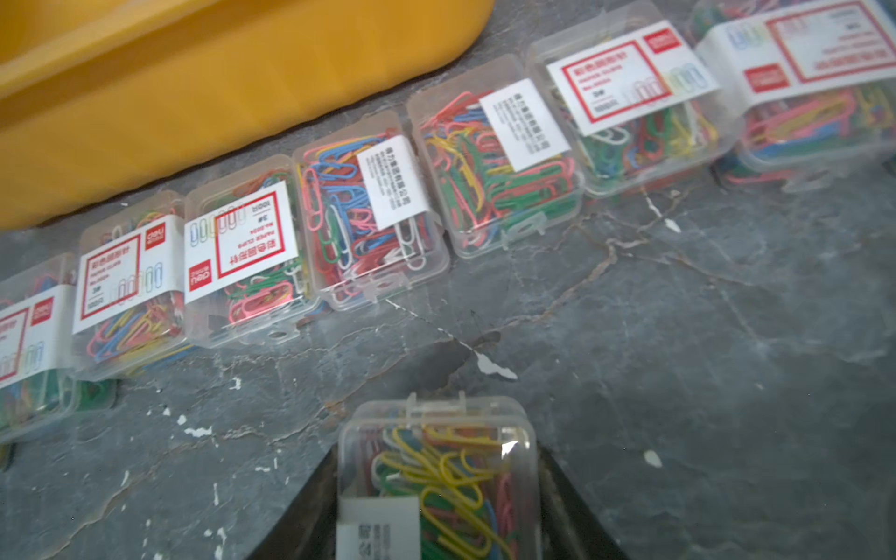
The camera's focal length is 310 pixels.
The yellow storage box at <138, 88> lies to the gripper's left.
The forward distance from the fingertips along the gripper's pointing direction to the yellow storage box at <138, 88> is 7.4 centimeters.
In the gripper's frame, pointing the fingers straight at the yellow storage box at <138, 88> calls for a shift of 11.6 centimeters to the left and 9.5 centimeters up.
